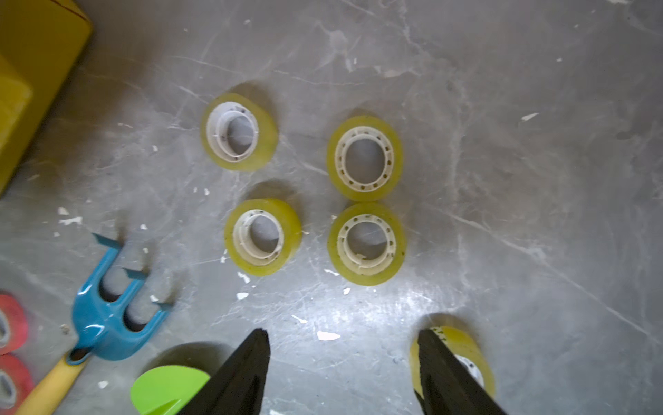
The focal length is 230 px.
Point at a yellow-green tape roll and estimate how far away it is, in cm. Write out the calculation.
Position in the image: (261, 263)
Edges: (234, 261), (290, 206)
Size in pixels = sqrt((290 - 234)^2 + (261 - 206)^2) = 78 px
Actual size ≈ 5.1 cm
Distance from the camera = focal length * actual size / size in pixels = 230 * 5.1 / 78 = 15.0 cm
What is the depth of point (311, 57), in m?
0.154
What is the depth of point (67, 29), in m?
0.167
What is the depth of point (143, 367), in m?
0.203
